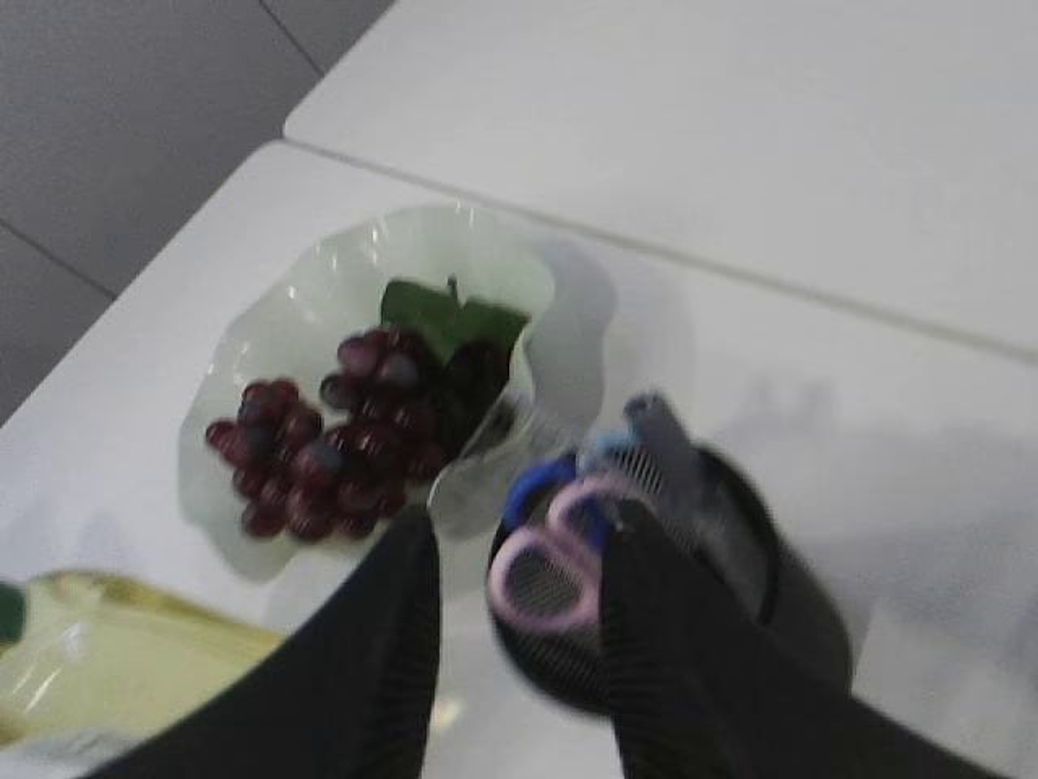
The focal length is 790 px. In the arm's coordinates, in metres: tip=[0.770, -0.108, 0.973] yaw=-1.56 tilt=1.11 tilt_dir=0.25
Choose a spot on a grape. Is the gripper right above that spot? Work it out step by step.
Grape: pixel (359, 356)
Going straight down, the gripper lands at: (764, 749)
Offset right in the image: about -0.125 m
Offset up in the image: about 0.152 m
Image right, in the arm's axes = (cos(yaw), sin(yaw)) = (cos(-1.56), sin(-1.56)) = (0.011, -1.000)
Image up, in the arm's axes = (-sin(yaw), cos(yaw)) = (1.000, 0.011)
Move = offset right * image right + offset up * image up = -0.125 * (0.011, -1.000) + 0.152 * (1.000, 0.011) = (0.151, 0.127) m
Target = tip + move = (0.770, -0.108) + (0.151, 0.127) = (0.921, 0.019) m
Distance to move = sqrt(0.151^2 + 0.127^2) = 0.197 m
Lined up (within 0.02 m)? 0.197 >= 0.02, so no
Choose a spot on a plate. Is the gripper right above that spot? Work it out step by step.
Plate: pixel (326, 299)
Going straight down, the gripper lands at: (764, 749)
Offset right in the image: about -0.201 m
Offset up in the image: about 0.259 m
Image right, in the arm's axes = (cos(yaw), sin(yaw)) = (cos(-1.56), sin(-1.56)) = (0.011, -1.000)
Image up, in the arm's axes = (-sin(yaw), cos(yaw)) = (1.000, 0.011)
Move = offset right * image right + offset up * image up = -0.201 * (0.011, -1.000) + 0.259 * (1.000, 0.011) = (0.257, 0.204) m
Target = tip + move = (0.770, -0.108) + (0.257, 0.204) = (1.027, 0.096) m
Distance to move = sqrt(0.257^2 + 0.204^2) = 0.328 m
Lined up (within 0.02 m)? 0.328 >= 0.02, so no
